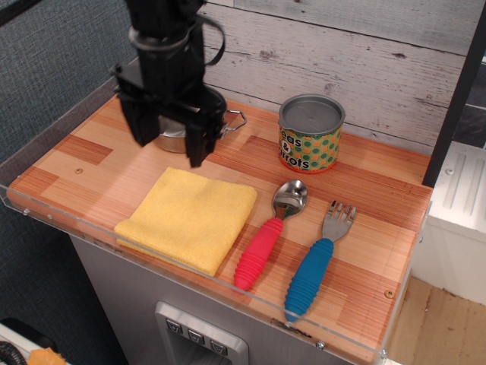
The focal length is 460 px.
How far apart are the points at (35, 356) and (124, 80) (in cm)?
20.5
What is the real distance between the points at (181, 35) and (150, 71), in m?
0.04
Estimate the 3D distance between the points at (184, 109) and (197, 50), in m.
0.05
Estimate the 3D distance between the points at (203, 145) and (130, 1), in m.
0.12
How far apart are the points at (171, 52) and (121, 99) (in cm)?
7.8
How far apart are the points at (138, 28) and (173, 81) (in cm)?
4.3
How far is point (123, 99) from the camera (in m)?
0.37
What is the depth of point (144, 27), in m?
0.30
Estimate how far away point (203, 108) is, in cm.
33.6
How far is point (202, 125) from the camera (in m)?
0.34
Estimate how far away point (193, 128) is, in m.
0.35
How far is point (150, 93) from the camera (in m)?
0.35
